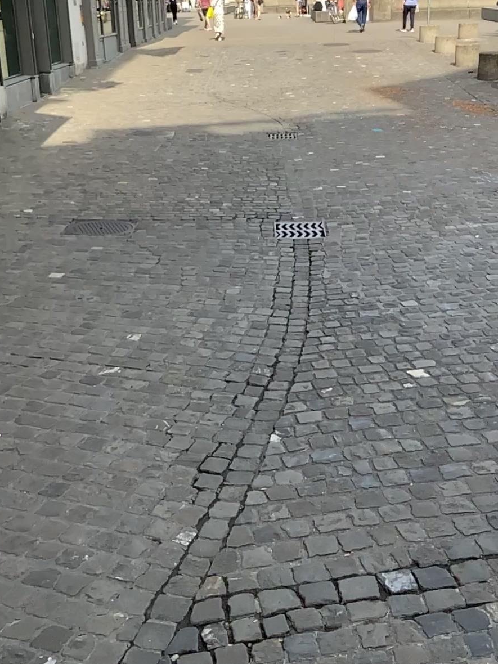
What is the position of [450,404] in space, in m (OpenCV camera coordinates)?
(0.81, 0.29, 3.62)

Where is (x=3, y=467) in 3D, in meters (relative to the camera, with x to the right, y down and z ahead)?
(-0.88, 0.48, 3.26)

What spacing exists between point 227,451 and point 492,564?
1130 mm

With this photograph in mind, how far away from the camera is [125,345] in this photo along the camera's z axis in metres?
4.40

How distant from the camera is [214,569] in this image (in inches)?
105

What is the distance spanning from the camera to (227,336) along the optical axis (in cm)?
450

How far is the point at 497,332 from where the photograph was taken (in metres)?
4.32

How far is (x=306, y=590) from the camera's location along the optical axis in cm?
255

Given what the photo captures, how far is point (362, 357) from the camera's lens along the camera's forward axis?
13.6ft

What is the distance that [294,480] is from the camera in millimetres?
3155

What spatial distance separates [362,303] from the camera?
486 cm

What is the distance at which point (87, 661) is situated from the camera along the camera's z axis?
91.2 inches

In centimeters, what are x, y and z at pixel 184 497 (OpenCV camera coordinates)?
(-22, 56, 307)
